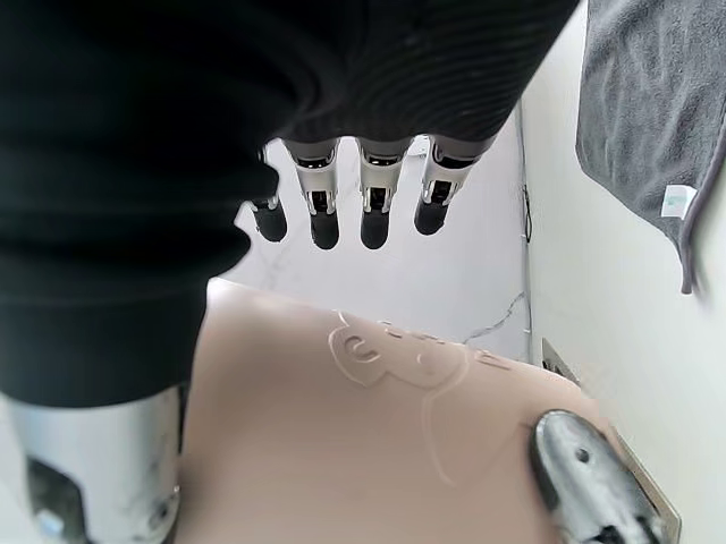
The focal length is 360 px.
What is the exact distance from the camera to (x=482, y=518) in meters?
0.074

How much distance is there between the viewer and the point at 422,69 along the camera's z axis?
0.213 feet

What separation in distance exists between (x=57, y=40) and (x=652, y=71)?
400 millimetres

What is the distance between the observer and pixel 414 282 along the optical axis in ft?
2.701

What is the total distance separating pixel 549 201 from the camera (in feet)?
1.851

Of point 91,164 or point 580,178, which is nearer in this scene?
point 91,164

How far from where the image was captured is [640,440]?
35.8 centimetres

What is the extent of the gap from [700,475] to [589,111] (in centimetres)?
36.1

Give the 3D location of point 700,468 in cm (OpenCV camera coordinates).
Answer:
(27.1, 13.6, 27.4)

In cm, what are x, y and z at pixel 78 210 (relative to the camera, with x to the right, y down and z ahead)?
(-3.2, -1.0, 4.2)

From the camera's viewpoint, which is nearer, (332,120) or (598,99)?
(332,120)

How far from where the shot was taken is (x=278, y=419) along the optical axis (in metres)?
0.085

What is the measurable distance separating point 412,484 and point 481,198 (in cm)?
74.6

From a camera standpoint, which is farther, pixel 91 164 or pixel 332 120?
pixel 332 120

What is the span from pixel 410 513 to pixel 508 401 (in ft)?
0.121

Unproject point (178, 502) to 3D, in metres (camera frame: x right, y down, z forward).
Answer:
(-0.032, 0.039, 0.068)

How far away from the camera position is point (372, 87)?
0.230 feet

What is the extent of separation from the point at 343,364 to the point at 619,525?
0.063 metres

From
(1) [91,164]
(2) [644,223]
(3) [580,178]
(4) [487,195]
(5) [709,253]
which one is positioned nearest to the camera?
(1) [91,164]

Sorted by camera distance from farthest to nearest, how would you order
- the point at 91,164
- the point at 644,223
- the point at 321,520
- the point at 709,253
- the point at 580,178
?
1. the point at 580,178
2. the point at 644,223
3. the point at 709,253
4. the point at 321,520
5. the point at 91,164

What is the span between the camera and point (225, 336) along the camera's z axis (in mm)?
99

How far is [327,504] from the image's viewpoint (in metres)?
0.074

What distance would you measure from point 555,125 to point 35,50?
622 mm
